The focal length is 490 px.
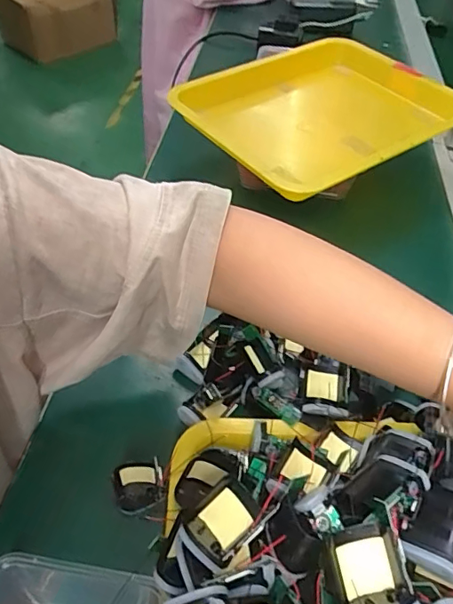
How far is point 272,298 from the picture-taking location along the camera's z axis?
0.275 m

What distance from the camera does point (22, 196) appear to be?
23.8cm

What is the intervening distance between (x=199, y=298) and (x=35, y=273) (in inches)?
3.55

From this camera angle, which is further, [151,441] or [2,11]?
[2,11]

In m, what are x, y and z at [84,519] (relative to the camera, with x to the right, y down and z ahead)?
(-0.109, 0.166, 0.376)

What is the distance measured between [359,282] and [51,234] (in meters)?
0.160

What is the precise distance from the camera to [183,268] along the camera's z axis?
0.912 feet

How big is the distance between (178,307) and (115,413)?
0.173m

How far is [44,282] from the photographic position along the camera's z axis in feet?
0.830

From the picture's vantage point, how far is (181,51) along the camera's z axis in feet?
3.751

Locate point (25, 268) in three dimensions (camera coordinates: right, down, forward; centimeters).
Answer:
(-10.0, -1.7, 24.5)

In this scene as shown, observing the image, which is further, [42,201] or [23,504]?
[23,504]

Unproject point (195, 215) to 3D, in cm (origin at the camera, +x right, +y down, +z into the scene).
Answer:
(-1.7, -4.8, 27.3)

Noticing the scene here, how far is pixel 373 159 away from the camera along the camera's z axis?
0.550 meters

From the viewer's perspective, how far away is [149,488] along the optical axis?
367mm

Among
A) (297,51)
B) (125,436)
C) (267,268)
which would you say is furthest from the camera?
(297,51)

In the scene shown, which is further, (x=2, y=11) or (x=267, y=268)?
(x=2, y=11)

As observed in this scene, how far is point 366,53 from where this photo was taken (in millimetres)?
706

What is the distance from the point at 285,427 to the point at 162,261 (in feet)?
0.606

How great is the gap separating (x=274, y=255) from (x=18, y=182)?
135 millimetres

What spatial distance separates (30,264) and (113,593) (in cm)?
21.8

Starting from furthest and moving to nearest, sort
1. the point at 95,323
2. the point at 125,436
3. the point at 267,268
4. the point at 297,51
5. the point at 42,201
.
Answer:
1. the point at 297,51
2. the point at 125,436
3. the point at 95,323
4. the point at 267,268
5. the point at 42,201

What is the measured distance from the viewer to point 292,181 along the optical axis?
51.6 centimetres
